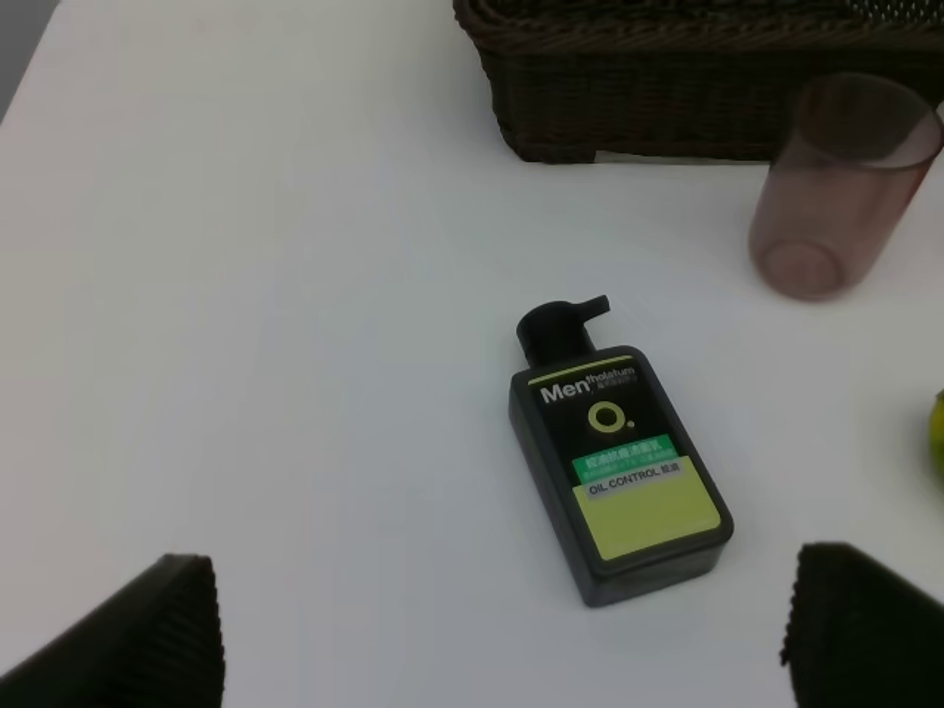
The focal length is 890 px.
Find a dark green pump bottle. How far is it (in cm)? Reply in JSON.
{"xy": [620, 465], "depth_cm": 37.9}
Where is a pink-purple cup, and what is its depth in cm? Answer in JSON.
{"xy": [840, 183], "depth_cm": 40.4}
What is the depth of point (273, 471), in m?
0.418
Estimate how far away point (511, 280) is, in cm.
49.2
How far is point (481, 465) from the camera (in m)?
0.422
